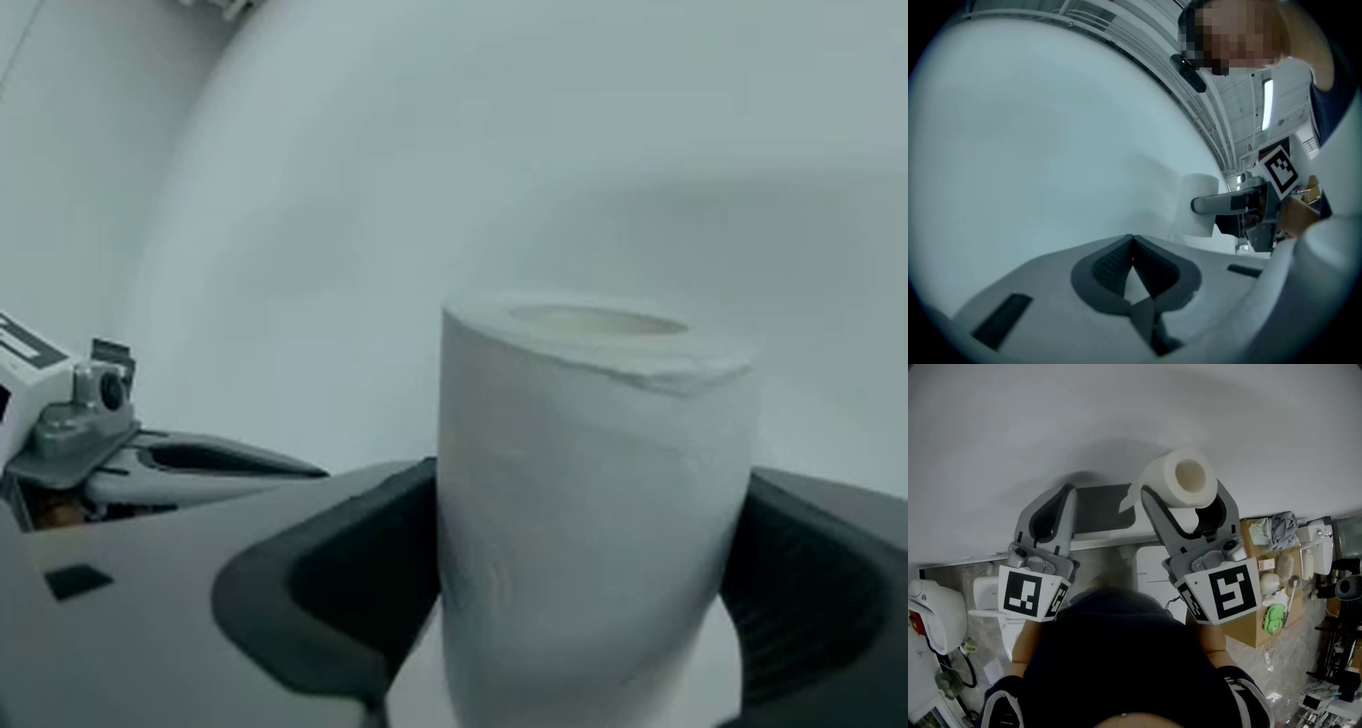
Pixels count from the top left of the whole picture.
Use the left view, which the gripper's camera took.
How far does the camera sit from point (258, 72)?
2.745 feet

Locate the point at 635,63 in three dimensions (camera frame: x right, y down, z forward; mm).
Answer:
(91, -162, 178)

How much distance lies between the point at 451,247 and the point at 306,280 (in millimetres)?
180

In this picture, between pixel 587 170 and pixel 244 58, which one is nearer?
pixel 587 170

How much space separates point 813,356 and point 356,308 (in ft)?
0.926

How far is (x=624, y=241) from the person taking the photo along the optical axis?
0.174 m

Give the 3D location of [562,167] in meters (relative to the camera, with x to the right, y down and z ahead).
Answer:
(0.054, -0.103, 0.204)

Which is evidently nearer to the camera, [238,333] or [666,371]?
[666,371]

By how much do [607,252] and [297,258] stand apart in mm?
316

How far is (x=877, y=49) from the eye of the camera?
0.088 m

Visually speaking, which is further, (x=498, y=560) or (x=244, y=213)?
(x=244, y=213)

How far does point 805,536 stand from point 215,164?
3.334 ft

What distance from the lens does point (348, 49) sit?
471mm

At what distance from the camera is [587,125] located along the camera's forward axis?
196mm

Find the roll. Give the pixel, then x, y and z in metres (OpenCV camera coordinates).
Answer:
(582, 461), at (0.021, 0.017, 0.071)

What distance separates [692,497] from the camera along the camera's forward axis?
0.074 m

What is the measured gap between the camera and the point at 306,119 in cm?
49.1

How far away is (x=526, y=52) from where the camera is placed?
0.239 meters
